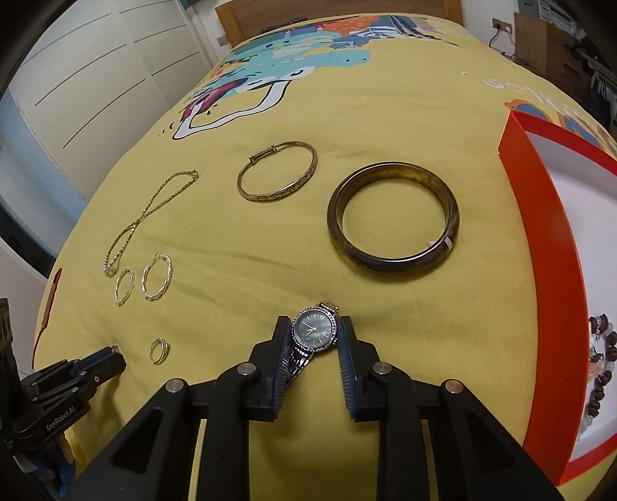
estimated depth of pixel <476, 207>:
113 mm
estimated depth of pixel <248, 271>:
138 mm
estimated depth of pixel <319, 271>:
125 mm
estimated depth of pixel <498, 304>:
87 mm
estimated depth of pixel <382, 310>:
105 mm
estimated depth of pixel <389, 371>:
74 mm
